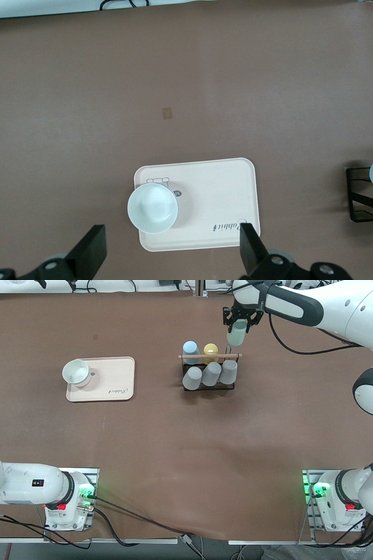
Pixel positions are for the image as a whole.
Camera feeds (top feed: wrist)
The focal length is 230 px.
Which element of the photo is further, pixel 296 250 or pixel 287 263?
pixel 296 250

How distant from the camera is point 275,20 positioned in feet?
1.853

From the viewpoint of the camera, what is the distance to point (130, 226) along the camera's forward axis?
58.9 centimetres

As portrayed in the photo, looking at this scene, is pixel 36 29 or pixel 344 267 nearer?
pixel 344 267

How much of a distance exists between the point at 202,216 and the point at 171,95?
320 mm

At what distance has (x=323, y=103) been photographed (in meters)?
0.558

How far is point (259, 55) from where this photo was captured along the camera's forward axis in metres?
0.568

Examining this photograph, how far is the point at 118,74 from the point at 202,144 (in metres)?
0.285

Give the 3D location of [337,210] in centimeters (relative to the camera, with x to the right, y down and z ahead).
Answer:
(37.1, 16.7, 55.6)

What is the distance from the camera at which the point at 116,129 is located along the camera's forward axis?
0.591m

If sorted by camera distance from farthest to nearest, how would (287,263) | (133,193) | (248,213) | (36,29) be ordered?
(36,29), (248,213), (133,193), (287,263)

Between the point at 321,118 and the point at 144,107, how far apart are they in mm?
446

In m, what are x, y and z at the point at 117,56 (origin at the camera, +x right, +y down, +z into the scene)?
(-0.186, -0.226, 0.591)

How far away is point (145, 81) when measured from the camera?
0.586 metres

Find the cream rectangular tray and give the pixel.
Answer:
[227, 192]

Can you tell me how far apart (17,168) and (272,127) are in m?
0.686

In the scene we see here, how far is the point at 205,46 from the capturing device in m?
0.576

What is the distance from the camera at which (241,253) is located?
0.472ft
